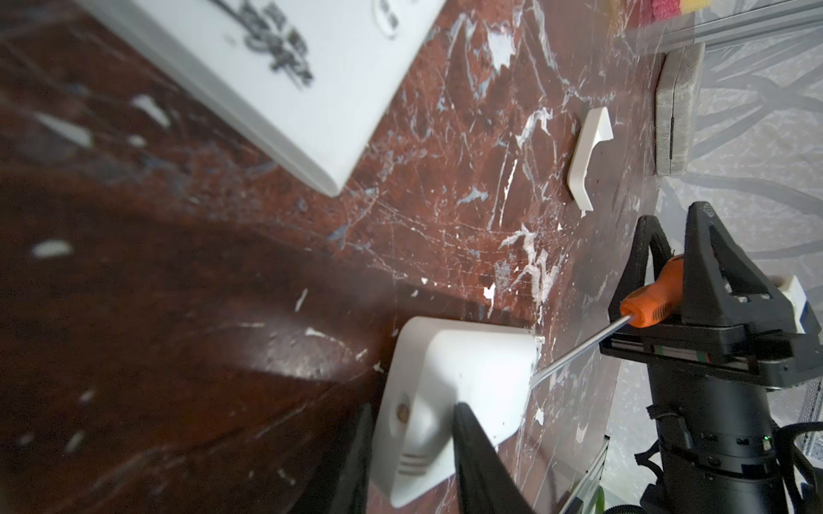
> Moving 0.073m along the pointing direction, do the gripper's fingertips undershoot the screwdriver near x=652, y=300? Reply YES or NO.
YES.
> What depth direction, closer to the camera or farther from it, takes the remote control near x=472, y=374 to the screwdriver near x=652, y=300?
Farther.
> right or left: where does the screwdriver near x=652, y=300 have to go to get to the remote control near x=472, y=374?
Left.
